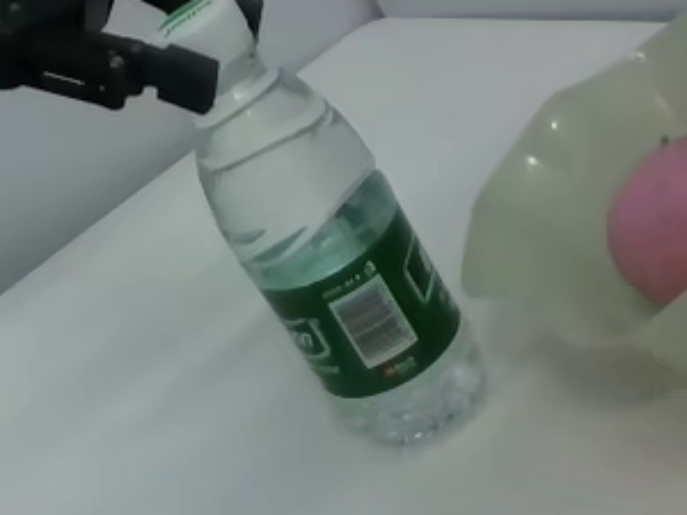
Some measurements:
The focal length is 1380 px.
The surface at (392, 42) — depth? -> I'd estimate 35.8 inches.
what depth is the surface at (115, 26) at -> Its depth is about 35.6 inches.
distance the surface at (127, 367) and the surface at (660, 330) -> That's roughly 13.4 inches.
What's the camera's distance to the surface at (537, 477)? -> 18.6 inches.
